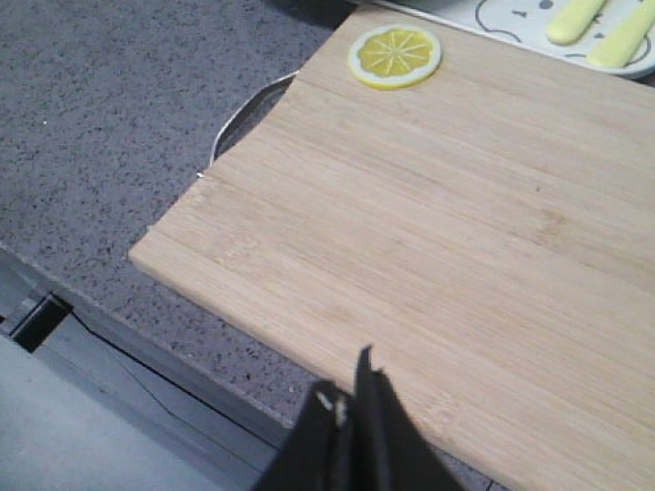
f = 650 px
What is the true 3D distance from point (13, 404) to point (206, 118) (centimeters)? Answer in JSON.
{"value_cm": 106.7}
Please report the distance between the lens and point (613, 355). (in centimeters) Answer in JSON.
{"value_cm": 28.3}
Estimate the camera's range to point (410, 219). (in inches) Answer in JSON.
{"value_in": 13.4}
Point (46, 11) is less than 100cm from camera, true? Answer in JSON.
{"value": true}
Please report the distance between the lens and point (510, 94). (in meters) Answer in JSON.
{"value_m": 0.380}
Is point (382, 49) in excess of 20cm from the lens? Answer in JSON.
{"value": true}
